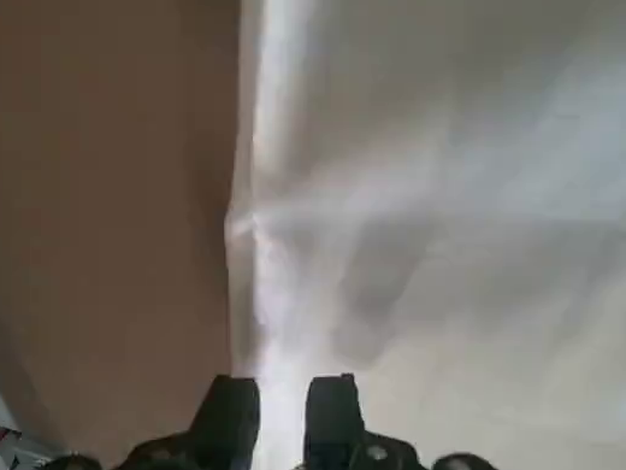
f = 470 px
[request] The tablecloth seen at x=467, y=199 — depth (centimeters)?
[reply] Around 13.7 cm
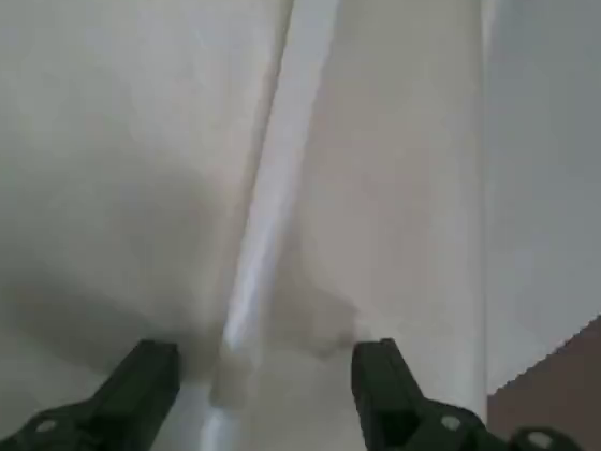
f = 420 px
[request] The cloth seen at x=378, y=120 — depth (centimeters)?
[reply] Around 16.5 cm
